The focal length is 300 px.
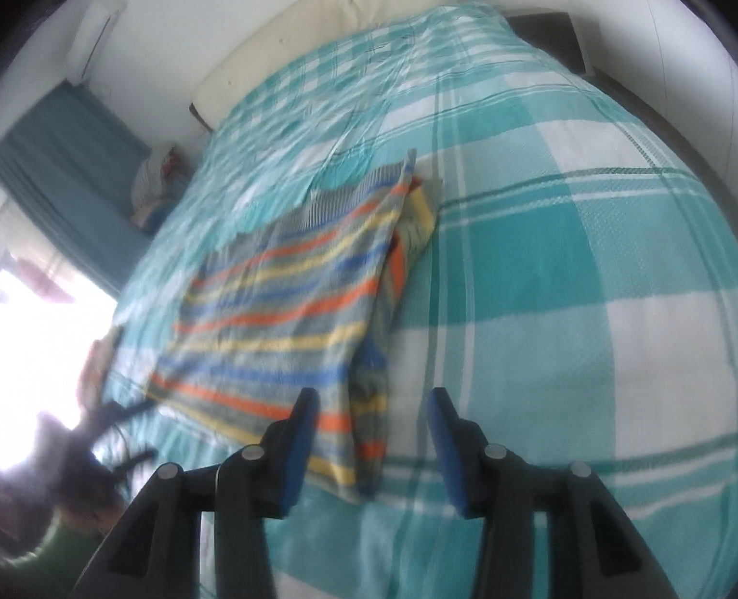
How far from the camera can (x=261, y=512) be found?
0.06 m

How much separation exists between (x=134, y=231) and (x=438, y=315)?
2349mm

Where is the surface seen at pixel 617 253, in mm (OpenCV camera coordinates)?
(119, -25, 103)

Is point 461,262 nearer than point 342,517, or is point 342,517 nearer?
point 342,517

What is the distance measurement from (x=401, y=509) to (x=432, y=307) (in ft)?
0.34

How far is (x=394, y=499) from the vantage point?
114 millimetres

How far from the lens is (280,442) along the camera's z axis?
0.08 meters

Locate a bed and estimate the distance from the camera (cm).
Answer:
(560,258), 12.1 cm

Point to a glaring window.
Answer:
(35, 335)

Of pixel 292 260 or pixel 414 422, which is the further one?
pixel 292 260

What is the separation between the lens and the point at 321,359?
0.18 metres

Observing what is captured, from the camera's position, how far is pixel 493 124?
0.20 meters

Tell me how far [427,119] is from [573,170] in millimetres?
187

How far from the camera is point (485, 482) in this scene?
60 mm

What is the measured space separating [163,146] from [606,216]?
267.7 cm

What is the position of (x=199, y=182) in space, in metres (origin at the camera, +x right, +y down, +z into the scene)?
(-0.887, -0.627, 1.282)

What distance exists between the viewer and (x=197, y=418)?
22.9 cm

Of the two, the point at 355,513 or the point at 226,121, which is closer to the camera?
the point at 355,513

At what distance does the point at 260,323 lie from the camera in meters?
0.24
